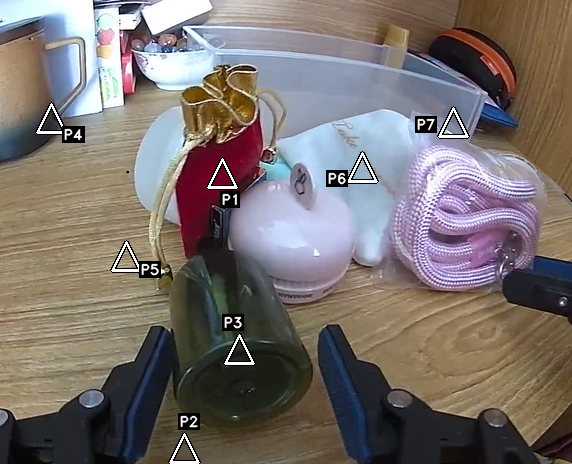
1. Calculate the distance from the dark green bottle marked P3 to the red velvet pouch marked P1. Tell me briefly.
3in
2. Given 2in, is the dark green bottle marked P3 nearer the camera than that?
no
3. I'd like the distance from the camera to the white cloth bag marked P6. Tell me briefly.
It's roughly 8in from the lens.
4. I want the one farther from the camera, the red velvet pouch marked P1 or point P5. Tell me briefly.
That would be point P5.
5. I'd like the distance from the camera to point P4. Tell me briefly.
The camera is 9in from point P4.
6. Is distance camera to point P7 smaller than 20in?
yes
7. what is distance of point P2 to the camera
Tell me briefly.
About 4in.
